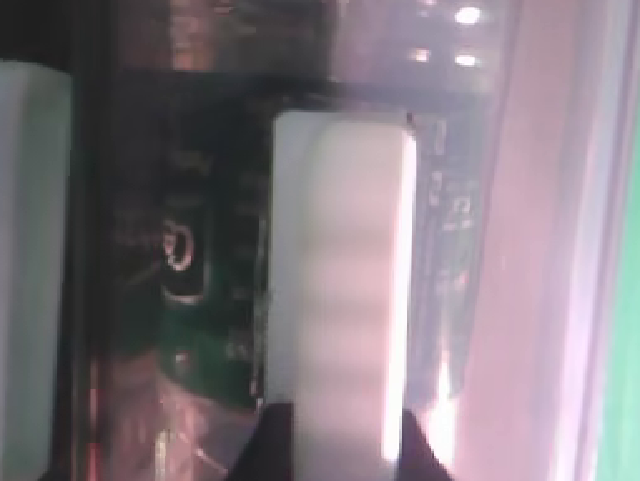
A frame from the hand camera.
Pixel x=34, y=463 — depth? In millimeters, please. about 198 mm
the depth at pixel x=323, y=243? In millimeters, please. about 96 mm
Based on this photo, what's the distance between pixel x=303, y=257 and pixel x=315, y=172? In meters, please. about 0.010 m
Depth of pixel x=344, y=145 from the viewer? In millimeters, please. about 97 mm
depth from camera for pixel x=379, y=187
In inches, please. about 3.8 in
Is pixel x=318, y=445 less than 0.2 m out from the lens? yep
